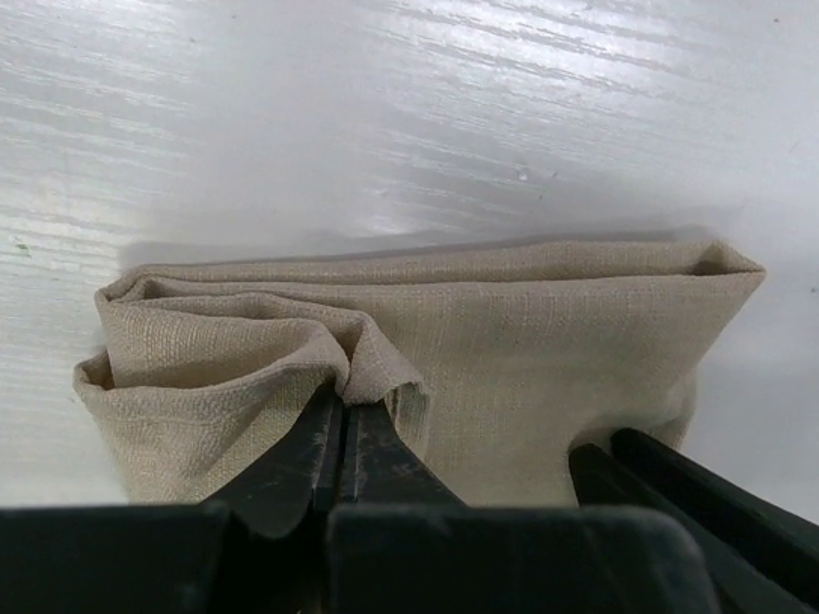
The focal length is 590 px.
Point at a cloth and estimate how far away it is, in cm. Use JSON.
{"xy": [506, 356], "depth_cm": 16.3}
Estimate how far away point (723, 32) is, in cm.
13.6
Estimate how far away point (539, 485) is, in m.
0.20
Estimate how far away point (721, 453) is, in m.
0.21
